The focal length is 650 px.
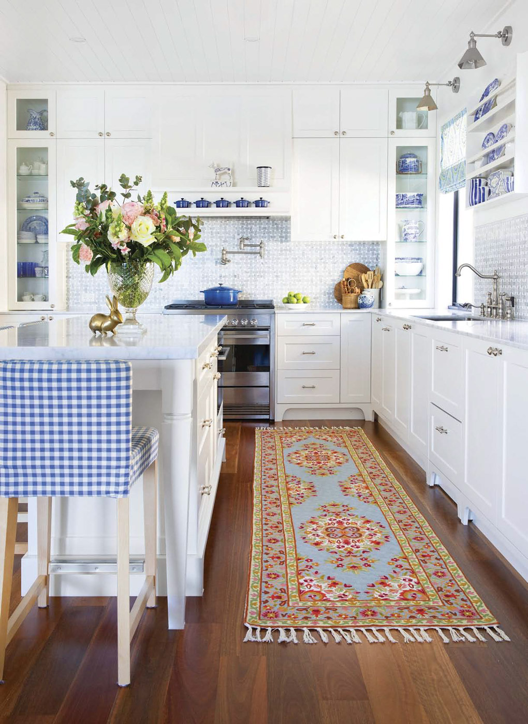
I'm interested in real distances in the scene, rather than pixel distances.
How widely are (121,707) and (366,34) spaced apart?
404 cm

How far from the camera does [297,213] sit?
525 cm

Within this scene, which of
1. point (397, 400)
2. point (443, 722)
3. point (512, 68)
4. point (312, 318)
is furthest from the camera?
point (312, 318)

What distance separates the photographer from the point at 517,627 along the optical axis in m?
1.98

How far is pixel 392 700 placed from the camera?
1.63m

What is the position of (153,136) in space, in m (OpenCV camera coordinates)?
(-0.88, -1.79, 5.12)

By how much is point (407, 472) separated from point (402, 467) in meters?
0.11

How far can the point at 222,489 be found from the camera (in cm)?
338

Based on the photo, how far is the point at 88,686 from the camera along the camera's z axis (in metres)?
1.68

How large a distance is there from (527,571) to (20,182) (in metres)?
4.70

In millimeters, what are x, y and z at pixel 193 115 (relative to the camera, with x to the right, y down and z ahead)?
(-558, -1962, 5137)

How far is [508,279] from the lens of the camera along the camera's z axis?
381cm

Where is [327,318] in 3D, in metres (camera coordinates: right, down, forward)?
(0.50, -0.35, 5.10)

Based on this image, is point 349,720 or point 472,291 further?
point 472,291

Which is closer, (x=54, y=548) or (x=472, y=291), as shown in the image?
(x=54, y=548)

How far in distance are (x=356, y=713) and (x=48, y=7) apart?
3.93 metres

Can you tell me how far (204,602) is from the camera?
2168 mm

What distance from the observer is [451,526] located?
285 cm

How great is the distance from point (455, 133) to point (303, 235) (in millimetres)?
1374

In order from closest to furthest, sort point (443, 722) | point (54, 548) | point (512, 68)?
point (443, 722), point (54, 548), point (512, 68)

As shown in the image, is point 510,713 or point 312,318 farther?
point 312,318

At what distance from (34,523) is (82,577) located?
247mm

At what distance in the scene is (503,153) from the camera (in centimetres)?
349
